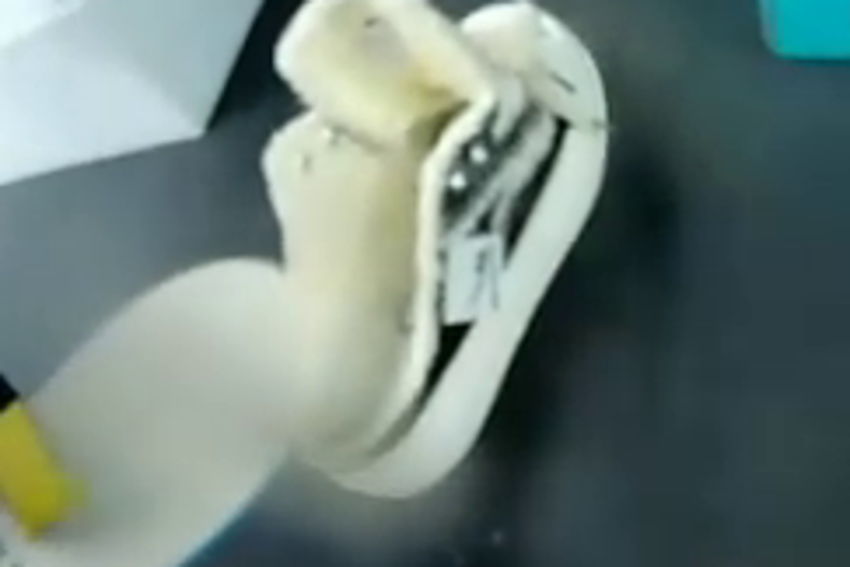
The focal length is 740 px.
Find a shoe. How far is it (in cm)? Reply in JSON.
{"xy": [431, 180], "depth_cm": 26.8}
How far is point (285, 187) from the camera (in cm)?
31.1
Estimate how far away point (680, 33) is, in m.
0.376
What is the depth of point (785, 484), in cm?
26.4
